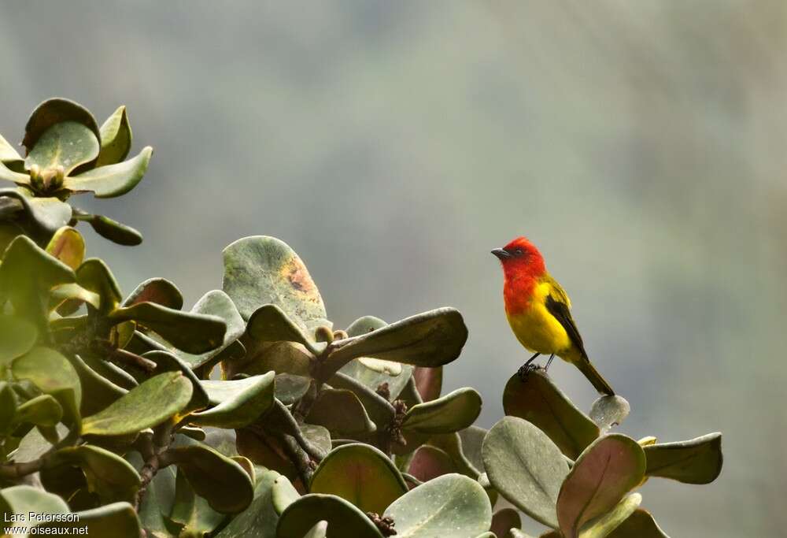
[INFO] length estimate for the bird: 12.5 centimeters
[INFO] the bird width, estimated: 4.5 centimeters
[INFO] the bird distance from viewpoint: 100.0 centimeters
